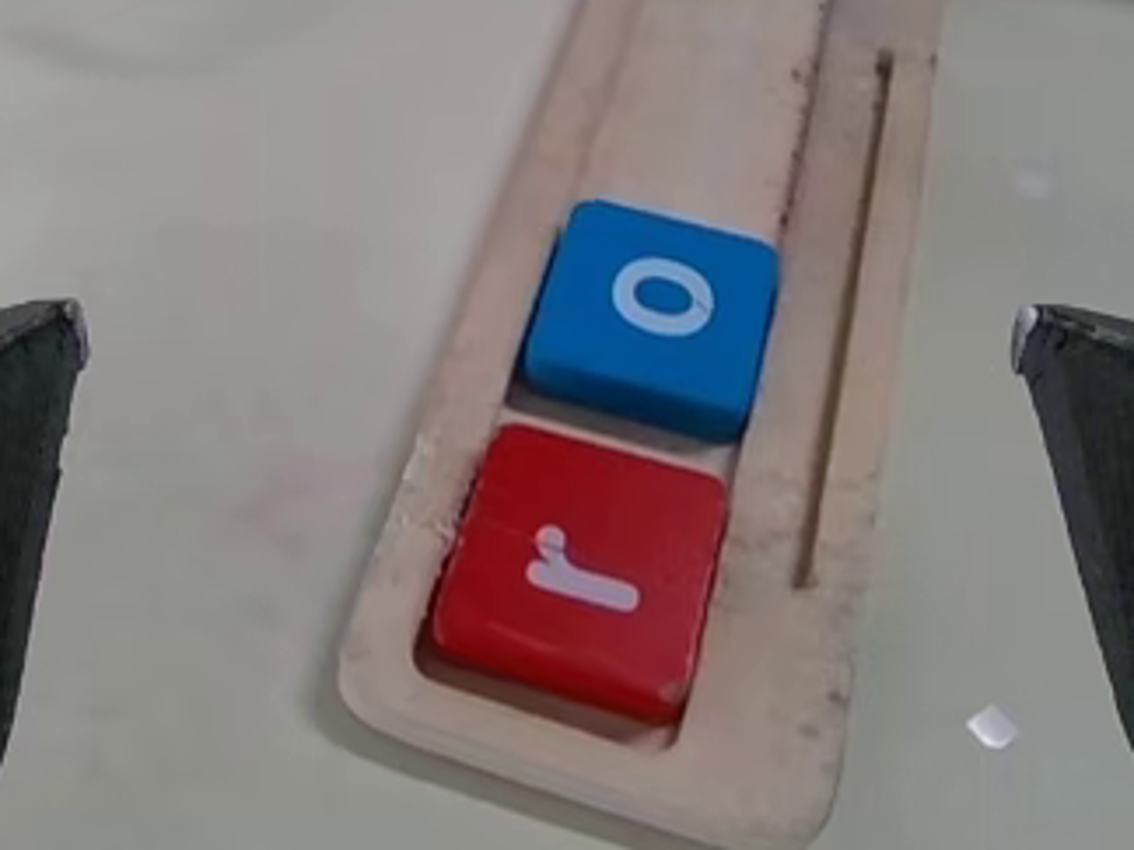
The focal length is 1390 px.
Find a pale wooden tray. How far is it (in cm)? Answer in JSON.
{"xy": [743, 82], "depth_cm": 23.4}
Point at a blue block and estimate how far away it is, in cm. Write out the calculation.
Location: (649, 334)
Edges: (543, 290), (763, 347)
Size in pixels = sqrt((763 - 543)^2 + (347 - 290)^2) = 227 px
Real size ≈ 3.1 cm
Depth = focal length * real size / size in pixels = 1390 * 3.1 / 227 = 19.0 cm
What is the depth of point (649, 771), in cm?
15.7
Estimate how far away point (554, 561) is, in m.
0.17
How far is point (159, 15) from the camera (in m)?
0.24
